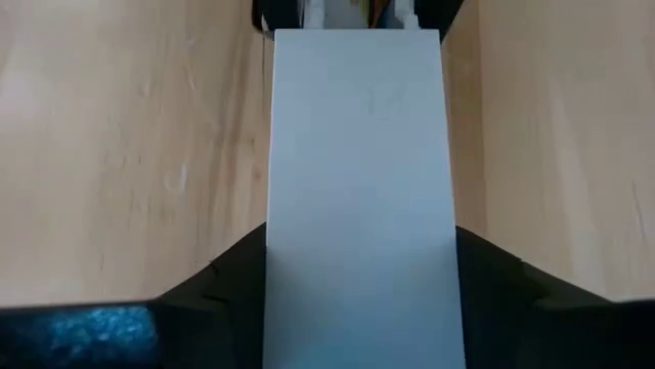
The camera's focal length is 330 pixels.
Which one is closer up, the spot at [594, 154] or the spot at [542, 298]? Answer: The spot at [542, 298].
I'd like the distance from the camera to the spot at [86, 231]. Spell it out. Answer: Sixteen centimetres.
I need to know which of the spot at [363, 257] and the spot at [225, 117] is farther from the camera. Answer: The spot at [225, 117].
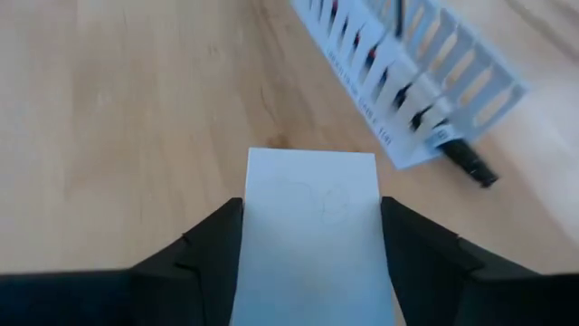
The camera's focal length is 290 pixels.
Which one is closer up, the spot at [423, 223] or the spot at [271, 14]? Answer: The spot at [423, 223].
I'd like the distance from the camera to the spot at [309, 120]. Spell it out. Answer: Seventeen centimetres.
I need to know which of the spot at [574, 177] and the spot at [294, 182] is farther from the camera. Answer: The spot at [574, 177].
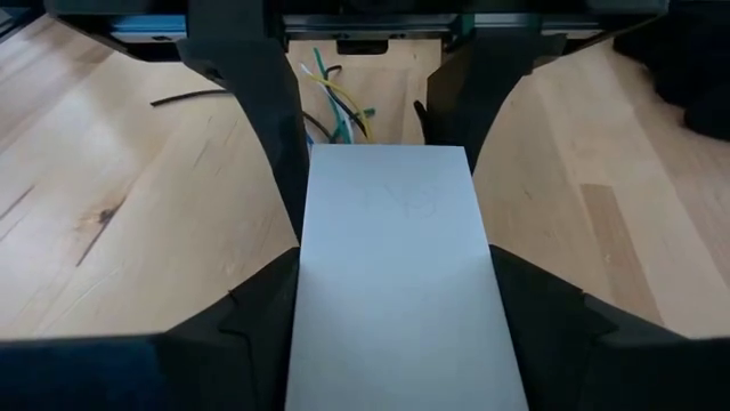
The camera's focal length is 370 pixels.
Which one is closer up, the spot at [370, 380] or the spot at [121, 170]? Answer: The spot at [370, 380].
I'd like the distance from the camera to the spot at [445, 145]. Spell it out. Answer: Thirteen centimetres.
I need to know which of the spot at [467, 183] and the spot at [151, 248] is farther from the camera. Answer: The spot at [151, 248].
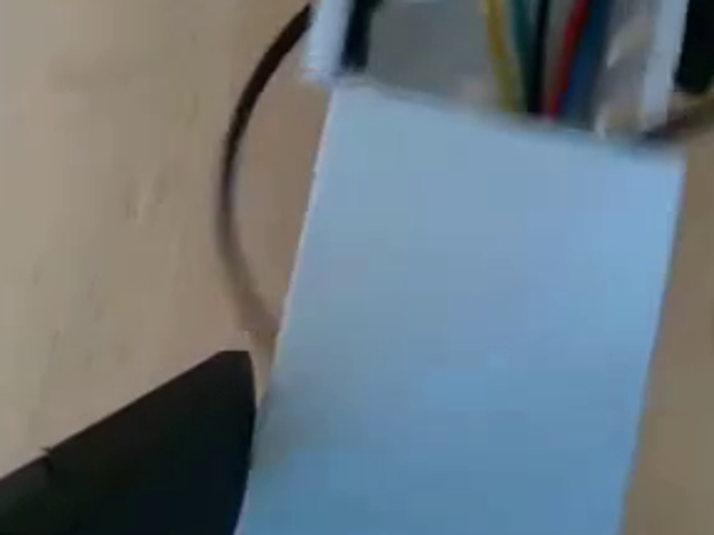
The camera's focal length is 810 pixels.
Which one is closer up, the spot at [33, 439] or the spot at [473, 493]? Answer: The spot at [473, 493].
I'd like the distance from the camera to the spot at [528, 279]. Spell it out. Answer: Nine centimetres.
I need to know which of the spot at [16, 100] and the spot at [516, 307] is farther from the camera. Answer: The spot at [16, 100].
